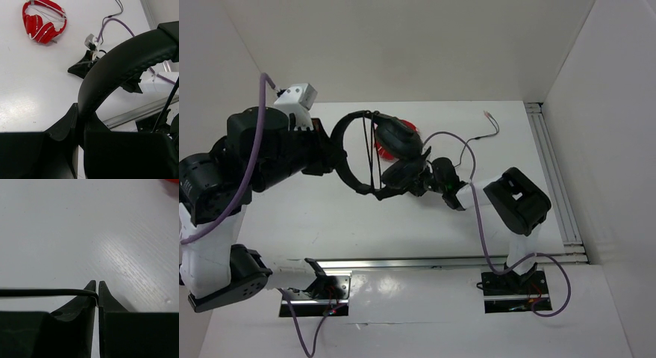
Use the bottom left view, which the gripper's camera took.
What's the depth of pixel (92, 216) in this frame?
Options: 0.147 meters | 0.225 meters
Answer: 0.225 meters
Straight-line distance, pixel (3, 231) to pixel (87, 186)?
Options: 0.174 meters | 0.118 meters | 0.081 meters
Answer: 0.174 meters
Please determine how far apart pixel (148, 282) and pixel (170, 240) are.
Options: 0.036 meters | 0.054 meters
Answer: 0.054 meters
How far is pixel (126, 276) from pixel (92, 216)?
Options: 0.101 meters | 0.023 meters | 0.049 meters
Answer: 0.101 meters
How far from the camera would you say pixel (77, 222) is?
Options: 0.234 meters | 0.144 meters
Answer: 0.234 meters
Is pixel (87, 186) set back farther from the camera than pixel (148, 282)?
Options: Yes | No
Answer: Yes
